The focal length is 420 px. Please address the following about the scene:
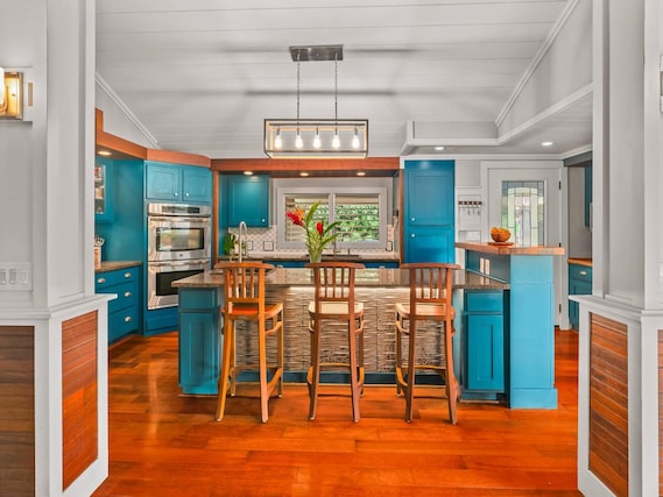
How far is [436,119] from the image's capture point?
4.84 m

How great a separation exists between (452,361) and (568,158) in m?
3.48

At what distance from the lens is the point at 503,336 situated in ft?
9.94

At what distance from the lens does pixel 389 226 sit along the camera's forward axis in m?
6.21

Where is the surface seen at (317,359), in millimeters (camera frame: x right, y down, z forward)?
(-89, 705, 2674)

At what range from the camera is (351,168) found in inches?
220

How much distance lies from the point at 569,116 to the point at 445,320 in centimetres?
202

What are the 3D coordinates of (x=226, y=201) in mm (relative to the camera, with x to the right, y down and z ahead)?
(-1467, -653, 5891)

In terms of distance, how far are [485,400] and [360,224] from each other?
3.60m

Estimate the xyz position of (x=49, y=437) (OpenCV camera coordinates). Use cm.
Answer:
(-114, 77, 172)

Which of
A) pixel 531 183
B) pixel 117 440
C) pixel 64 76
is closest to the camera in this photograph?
pixel 64 76

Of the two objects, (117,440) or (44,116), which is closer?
(44,116)

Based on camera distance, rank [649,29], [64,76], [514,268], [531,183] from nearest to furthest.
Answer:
[649,29], [64,76], [514,268], [531,183]

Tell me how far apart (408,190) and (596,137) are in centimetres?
355

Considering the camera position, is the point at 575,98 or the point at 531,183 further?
the point at 531,183

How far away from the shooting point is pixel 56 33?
1.79 metres

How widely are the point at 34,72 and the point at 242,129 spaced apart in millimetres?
3713

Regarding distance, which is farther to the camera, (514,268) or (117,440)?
(514,268)

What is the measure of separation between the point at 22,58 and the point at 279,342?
222 centimetres

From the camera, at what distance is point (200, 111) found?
4989 millimetres

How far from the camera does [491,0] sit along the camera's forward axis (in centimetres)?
301

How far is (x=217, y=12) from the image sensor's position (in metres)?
3.22

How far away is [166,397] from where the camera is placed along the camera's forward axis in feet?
10.3
